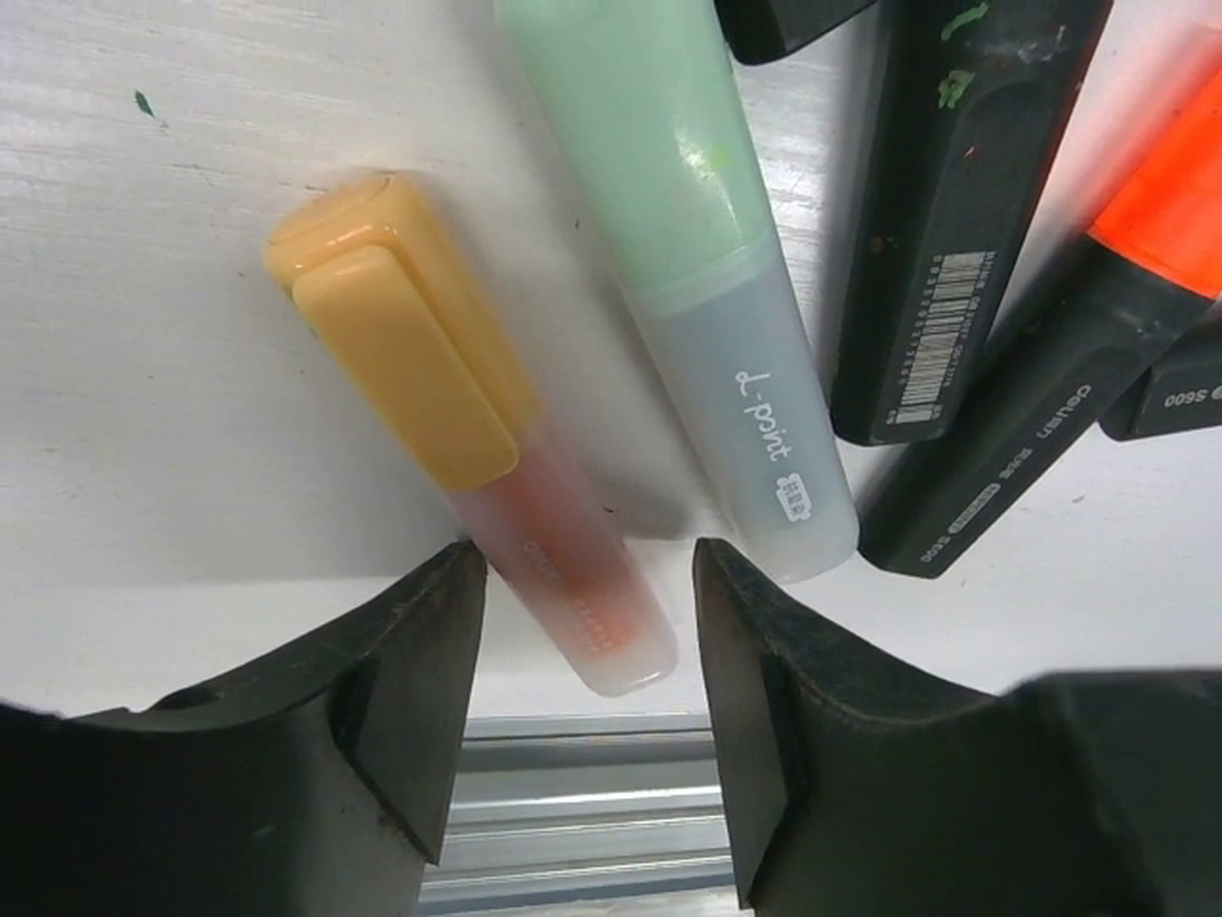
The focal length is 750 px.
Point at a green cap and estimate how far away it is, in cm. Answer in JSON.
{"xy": [650, 155], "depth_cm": 9.0}
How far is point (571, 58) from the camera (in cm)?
8.3
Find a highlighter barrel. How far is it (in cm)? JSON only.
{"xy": [552, 535], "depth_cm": 12.9}
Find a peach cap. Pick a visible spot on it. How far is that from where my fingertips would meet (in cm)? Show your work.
Where the fingertips would meet: at (587, 550), depth ≈ 14.9 cm
Peach cap: at (392, 323), depth ≈ 9.6 cm
Forward = object depth − fingertip depth = 9.6 − 14.9 = -5.3 cm
Right of the fingertips ≈ -2.3 cm
Down from the fingertips ≈ -3.5 cm
Distance = √(forward² + right² + down²) = √((-5.3)² + (-2.3)² + (-3.5)²) = 6.8 cm
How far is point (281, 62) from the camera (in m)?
0.09
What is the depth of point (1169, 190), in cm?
11.2
